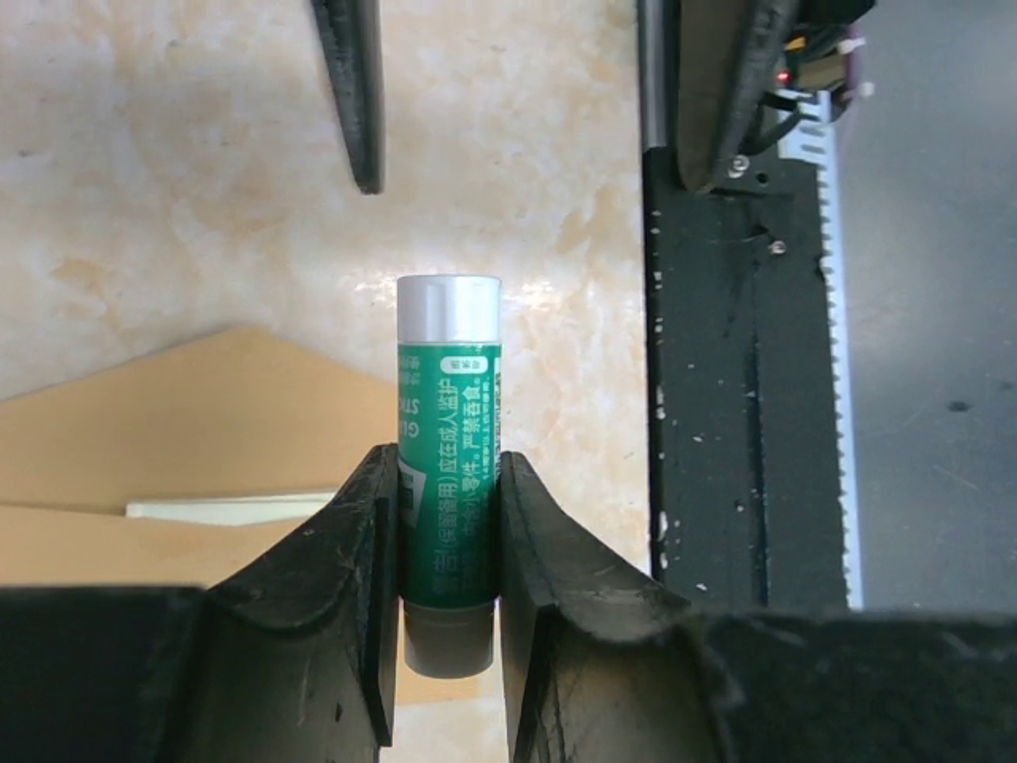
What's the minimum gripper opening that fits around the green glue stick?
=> 1.7 cm.
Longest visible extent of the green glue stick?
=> 7.3 cm.
